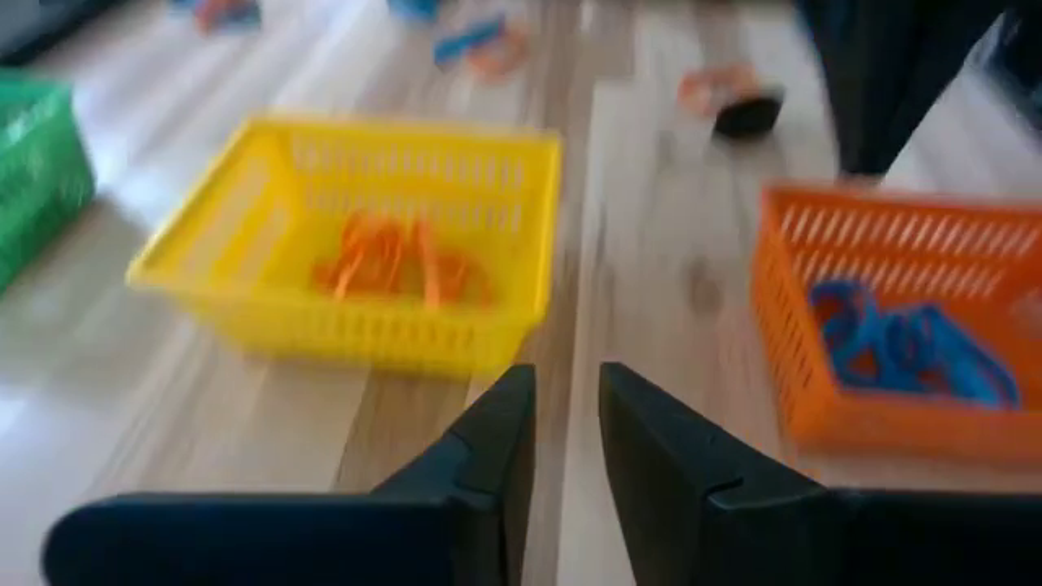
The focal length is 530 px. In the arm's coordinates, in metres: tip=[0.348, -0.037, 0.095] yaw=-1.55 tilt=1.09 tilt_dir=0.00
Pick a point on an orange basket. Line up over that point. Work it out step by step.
Orange basket: at (946, 254)
Going straight down, the gripper lands at: (543, 549)
Gap right in the picture ≈ 0.195 m
Gap up in the picture ≈ 0.123 m
Picture right, in the arm's axes = (cos(yaw), sin(yaw)) = (cos(-1.55), sin(-1.55)) = (0.021, -1.000)
Picture up, in the arm's axes = (-sin(yaw), cos(yaw)) = (1.000, 0.021)
Move = gap right × picture right + gap up × picture up = 0.195 × (0.021, -1.000) + 0.123 × (1.000, 0.021) = (0.127, -0.192) m
Goal = tip + move = (0.348, -0.037) + (0.127, -0.192) = (0.475, -0.229) m
Distance to move = √(0.127² + (-0.192)²) = 0.230 m
Lined up before moving (within 0.02 m)? 0.230 ≥ 0.02, so no
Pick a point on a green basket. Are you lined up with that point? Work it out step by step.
Green basket: at (44, 165)
Going straight down, the gripper lands at: (543, 549)
Gap right in the picture ≈ -0.246 m
Gap up in the picture ≈ 0.162 m
Picture right, in the arm's axes = (cos(yaw), sin(yaw)) = (cos(-1.55), sin(-1.55)) = (0.021, -1.000)
Picture up, in the arm's axes = (-sin(yaw), cos(yaw)) = (1.000, 0.021)
Move = gap right × picture right + gap up × picture up = -0.246 × (0.021, -1.000) + 0.162 × (1.000, 0.021) = (0.157, 0.249) m
Goal = tip + move = (0.348, -0.037) + (0.157, 0.249) = (0.505, 0.212) m
Distance to move = √(0.157² + 0.249²) = 0.294 m
Lined up (within 0.02 m)? 0.294 ≥ 0.02, so no
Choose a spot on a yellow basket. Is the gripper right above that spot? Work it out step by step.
Yellow basket: at (305, 171)
Going straight down, the gripper lands at: (543, 549)
Gap right in the picture ≈ -0.121 m
Gap up in the picture ≈ 0.170 m
Picture right, in the arm's axes = (cos(yaw), sin(yaw)) = (cos(-1.55), sin(-1.55)) = (0.021, -1.000)
Picture up, in the arm's axes = (-sin(yaw), cos(yaw)) = (1.000, 0.021)
Move = gap right × picture right + gap up × picture up = -0.121 × (0.021, -1.000) + 0.170 × (1.000, 0.021) = (0.167, 0.125) m
Goal = tip + move = (0.348, -0.037) + (0.167, 0.125) = (0.515, 0.088) m
Distance to move = √(0.167² + 0.125²) = 0.209 m
Lined up (within 0.02 m)? 0.209 ≥ 0.02, so no
